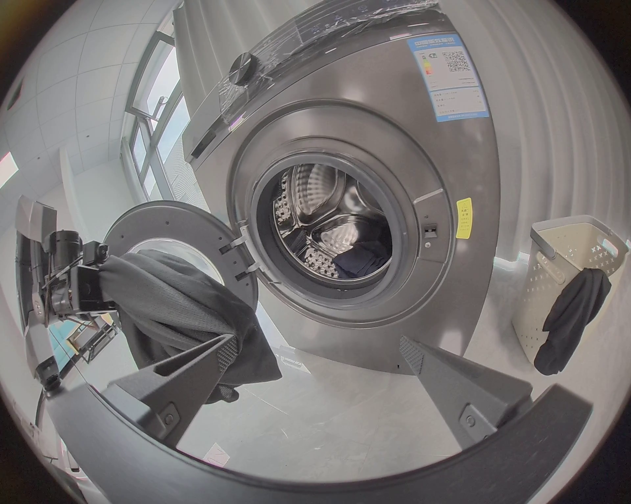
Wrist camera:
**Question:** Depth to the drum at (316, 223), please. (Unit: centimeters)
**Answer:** 63.9

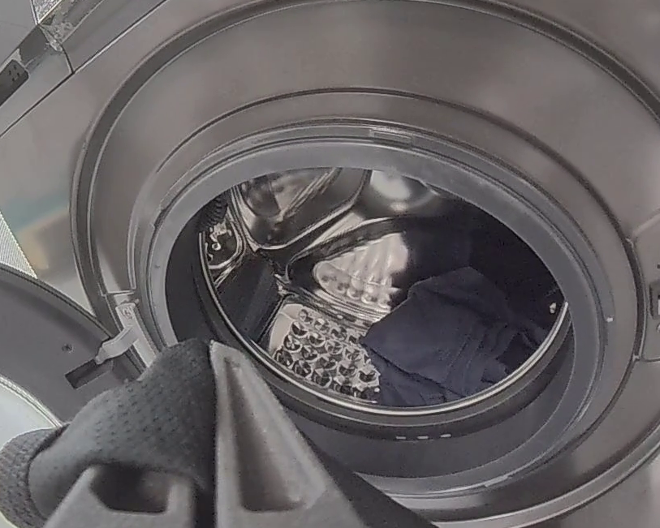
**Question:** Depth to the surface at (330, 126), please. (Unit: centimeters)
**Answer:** 20.4

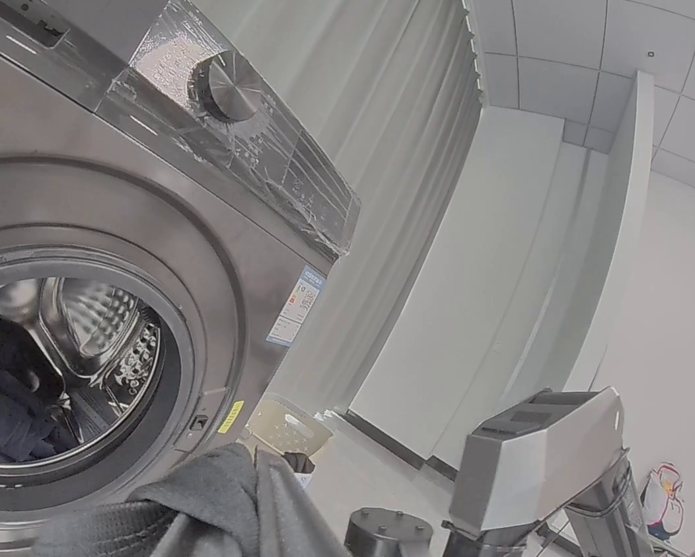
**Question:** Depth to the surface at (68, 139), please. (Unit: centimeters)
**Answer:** 16.0

